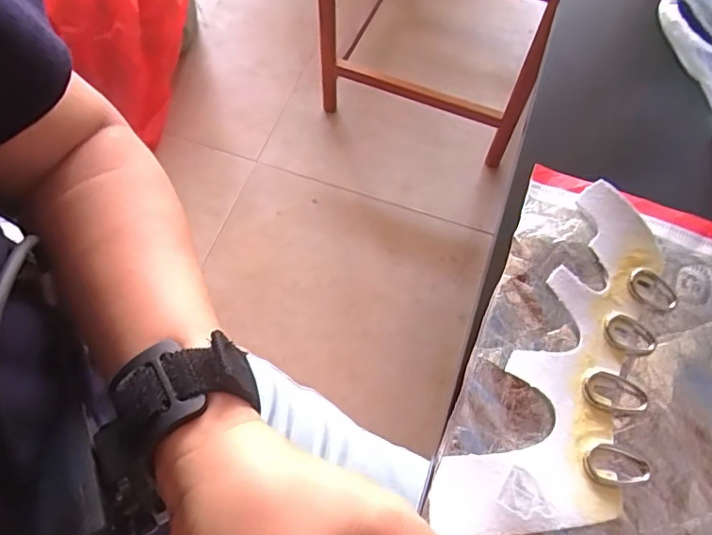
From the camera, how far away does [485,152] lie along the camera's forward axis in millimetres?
1179

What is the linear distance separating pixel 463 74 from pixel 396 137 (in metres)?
0.33

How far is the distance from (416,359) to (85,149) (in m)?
0.83

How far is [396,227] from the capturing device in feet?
3.77

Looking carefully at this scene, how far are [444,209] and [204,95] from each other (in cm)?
66.6

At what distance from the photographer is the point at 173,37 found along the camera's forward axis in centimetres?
118.9

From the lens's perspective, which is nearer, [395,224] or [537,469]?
[537,469]

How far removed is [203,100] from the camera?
1337mm

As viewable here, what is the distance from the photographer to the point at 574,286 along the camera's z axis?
0.999ft

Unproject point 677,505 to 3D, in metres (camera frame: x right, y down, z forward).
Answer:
(0.158, 0.117, 0.263)

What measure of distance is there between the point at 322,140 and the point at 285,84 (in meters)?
0.18

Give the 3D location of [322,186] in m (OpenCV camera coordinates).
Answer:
(-0.074, -0.179, 1.201)

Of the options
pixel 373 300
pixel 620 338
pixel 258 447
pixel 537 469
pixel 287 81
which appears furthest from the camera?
pixel 287 81

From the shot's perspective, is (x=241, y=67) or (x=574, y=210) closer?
(x=574, y=210)

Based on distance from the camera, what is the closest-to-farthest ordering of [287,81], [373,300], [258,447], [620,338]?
[258,447] < [620,338] < [373,300] < [287,81]

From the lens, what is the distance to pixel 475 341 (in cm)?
29.4

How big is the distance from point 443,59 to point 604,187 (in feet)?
3.81

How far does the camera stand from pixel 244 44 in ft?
4.59

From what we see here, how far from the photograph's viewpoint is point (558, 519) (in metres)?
0.25

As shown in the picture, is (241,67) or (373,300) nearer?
(373,300)

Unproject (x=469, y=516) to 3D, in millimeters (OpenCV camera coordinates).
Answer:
(53, 116, 250)

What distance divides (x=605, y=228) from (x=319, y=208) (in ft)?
2.89

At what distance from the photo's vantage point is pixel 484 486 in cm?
25.5
